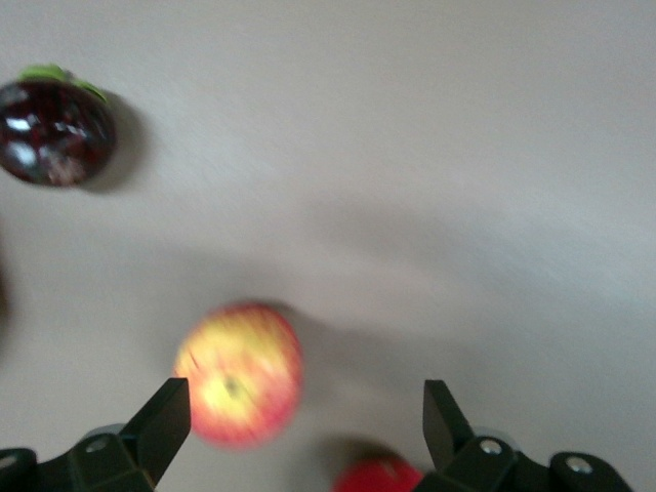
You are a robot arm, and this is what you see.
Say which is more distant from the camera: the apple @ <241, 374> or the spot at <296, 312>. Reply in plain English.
I'd go with the spot at <296, 312>.

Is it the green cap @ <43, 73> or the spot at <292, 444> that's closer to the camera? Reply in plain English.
I'd say the green cap @ <43, 73>.

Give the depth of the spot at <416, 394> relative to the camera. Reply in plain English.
27.4 centimetres from the camera.

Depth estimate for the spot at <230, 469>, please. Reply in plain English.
Looks like 28.2 centimetres.

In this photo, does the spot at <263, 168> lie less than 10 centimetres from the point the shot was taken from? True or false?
false

